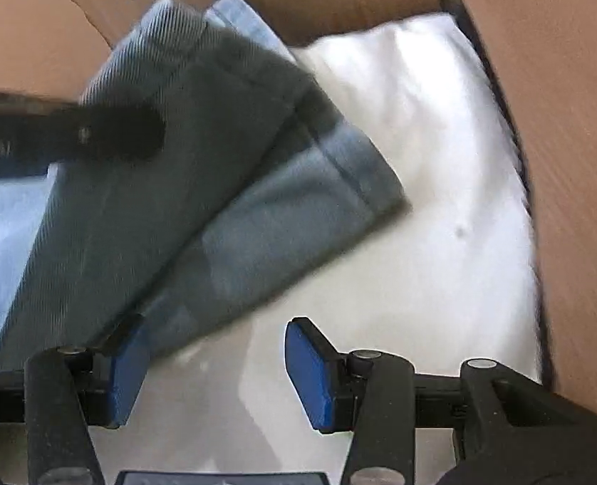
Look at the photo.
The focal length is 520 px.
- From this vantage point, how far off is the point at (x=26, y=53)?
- I'd say 12.4 inches.
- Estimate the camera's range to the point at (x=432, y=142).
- Approximately 8.0 inches.
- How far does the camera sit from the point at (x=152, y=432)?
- I'd say 6.9 inches.
